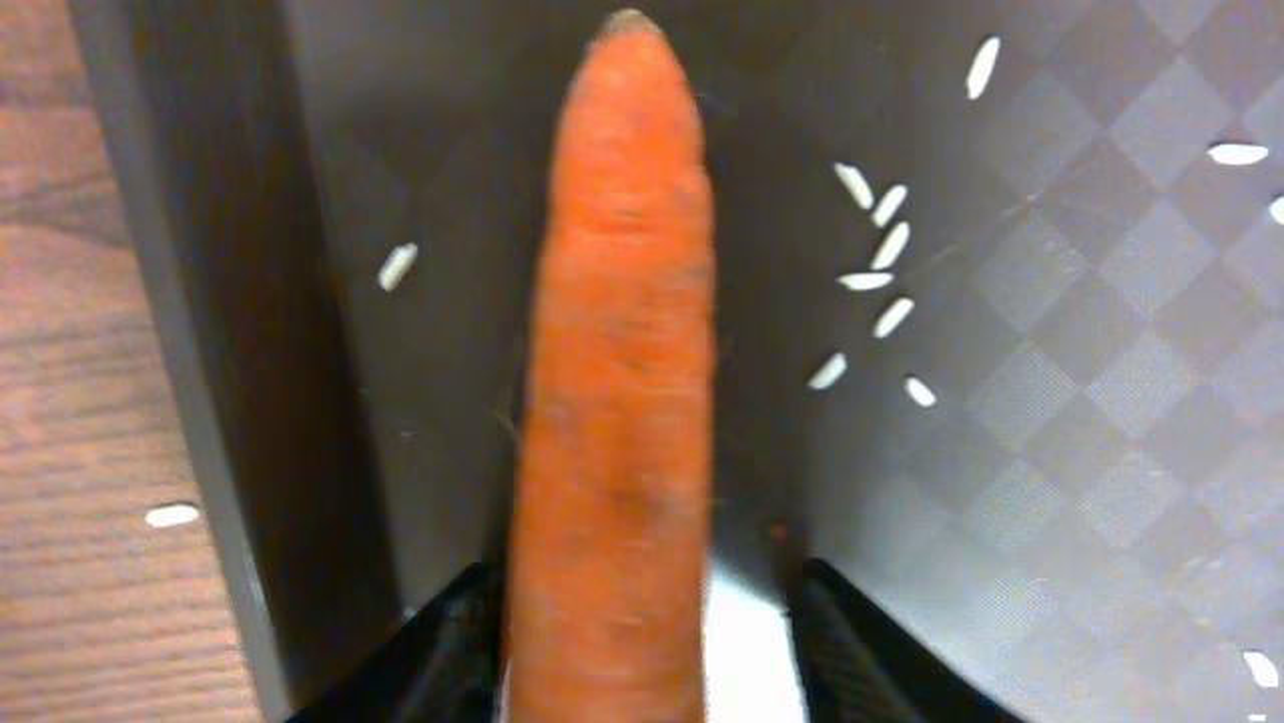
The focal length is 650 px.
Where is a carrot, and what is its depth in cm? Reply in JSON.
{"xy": [616, 432], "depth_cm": 7.2}
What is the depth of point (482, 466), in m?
0.090
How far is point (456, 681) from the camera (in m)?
0.074
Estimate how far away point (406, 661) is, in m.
0.064
